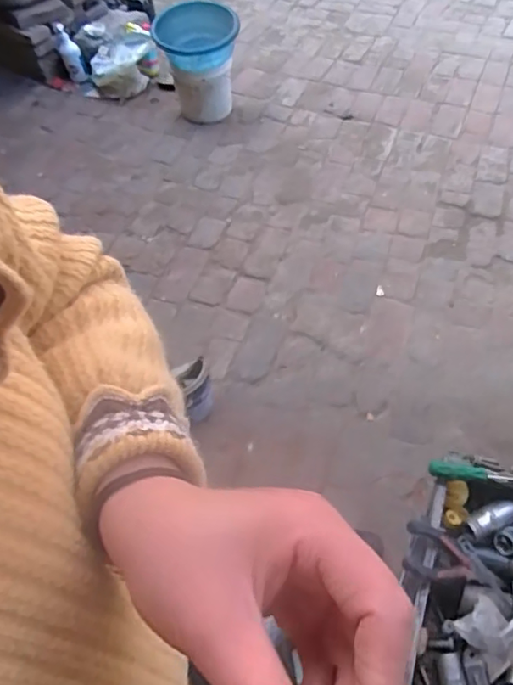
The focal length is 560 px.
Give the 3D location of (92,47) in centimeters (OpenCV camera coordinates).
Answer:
(-66.7, -122.1, 221.7)

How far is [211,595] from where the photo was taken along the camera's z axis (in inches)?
8.34

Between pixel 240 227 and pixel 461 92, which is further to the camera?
pixel 461 92

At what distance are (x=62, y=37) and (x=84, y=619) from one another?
2457 mm

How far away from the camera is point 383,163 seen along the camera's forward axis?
206.0 cm

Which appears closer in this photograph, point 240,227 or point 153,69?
point 240,227

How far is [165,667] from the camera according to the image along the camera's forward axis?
1.092 ft

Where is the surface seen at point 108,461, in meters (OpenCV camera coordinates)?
(-0.064, 0.049, 0.267)

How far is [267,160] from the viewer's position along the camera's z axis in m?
2.106

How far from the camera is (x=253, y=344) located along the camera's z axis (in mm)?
1736

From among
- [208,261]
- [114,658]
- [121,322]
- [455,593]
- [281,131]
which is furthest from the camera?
[281,131]

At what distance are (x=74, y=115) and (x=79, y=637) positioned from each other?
2400mm

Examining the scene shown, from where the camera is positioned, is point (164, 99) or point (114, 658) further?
point (164, 99)

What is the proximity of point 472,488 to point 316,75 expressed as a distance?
215.3cm

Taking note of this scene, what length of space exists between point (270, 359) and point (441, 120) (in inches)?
52.70

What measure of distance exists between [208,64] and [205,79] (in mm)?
54

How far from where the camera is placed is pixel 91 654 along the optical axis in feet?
0.887

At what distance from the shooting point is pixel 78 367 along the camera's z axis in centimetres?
30.2

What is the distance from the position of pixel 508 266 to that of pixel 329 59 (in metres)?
1.330

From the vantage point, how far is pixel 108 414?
281mm

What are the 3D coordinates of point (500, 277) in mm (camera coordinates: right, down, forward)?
(810, -219, 1746)

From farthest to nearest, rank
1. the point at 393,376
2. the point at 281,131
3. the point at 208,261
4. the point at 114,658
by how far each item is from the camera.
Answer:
the point at 281,131, the point at 208,261, the point at 393,376, the point at 114,658

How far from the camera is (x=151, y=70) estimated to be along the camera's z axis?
2241 mm
